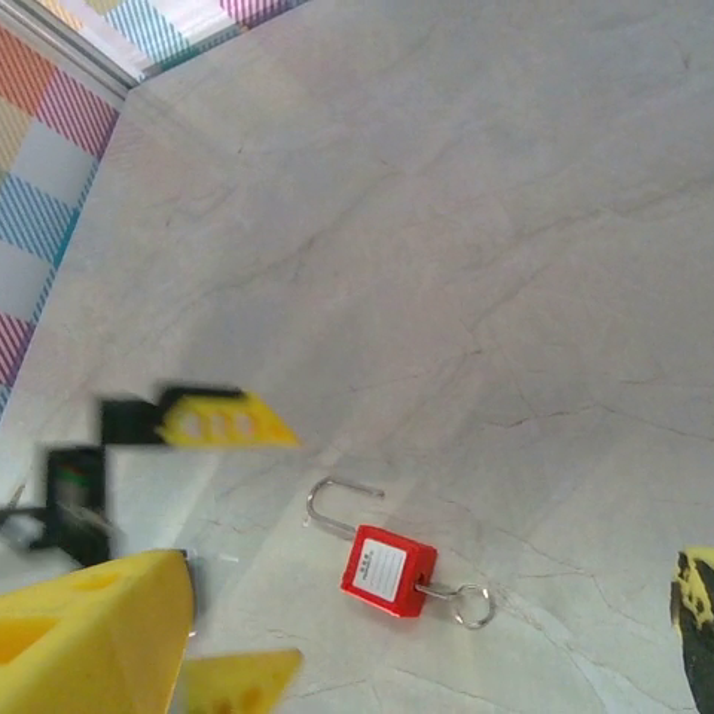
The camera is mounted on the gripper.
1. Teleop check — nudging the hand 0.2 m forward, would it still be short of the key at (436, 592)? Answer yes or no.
no
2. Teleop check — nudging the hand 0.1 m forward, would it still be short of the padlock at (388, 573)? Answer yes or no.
yes
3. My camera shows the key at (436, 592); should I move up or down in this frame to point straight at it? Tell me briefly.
Shift down.
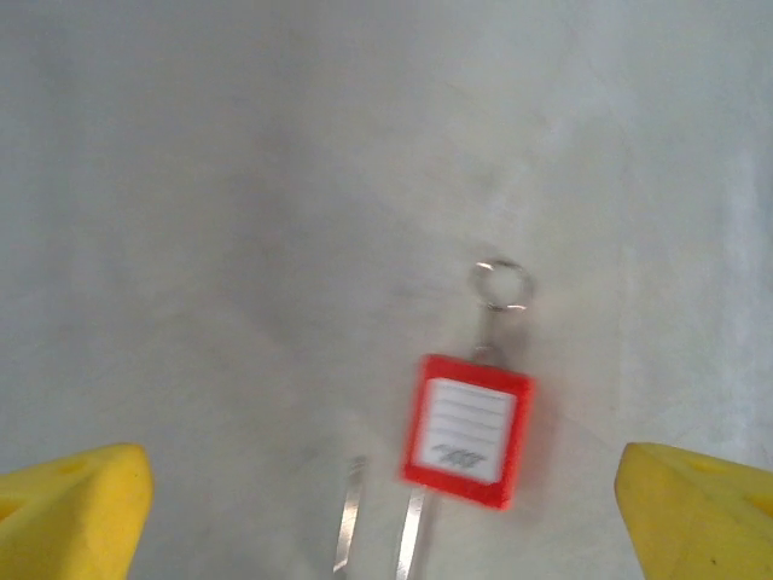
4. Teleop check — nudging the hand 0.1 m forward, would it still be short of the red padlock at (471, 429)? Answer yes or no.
no
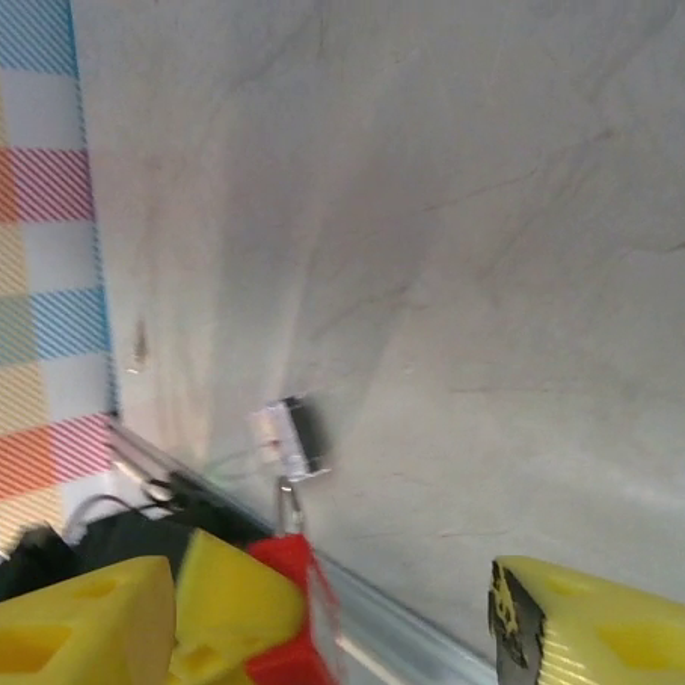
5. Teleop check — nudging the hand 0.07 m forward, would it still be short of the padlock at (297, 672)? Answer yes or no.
no
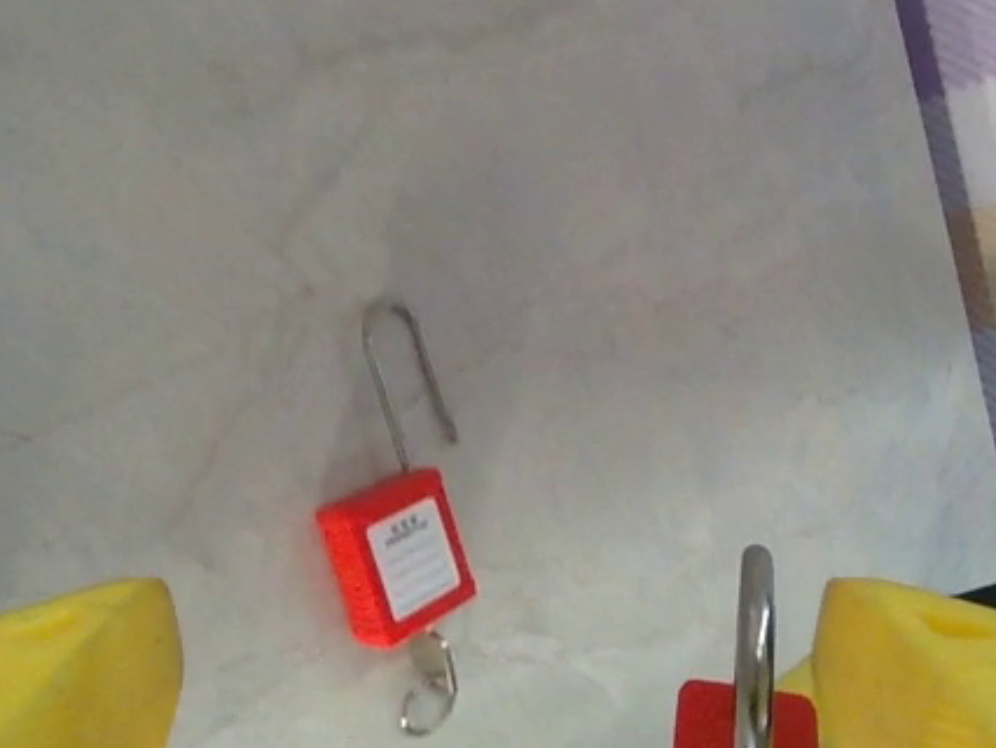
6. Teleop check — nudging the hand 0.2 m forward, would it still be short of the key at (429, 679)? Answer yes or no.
no
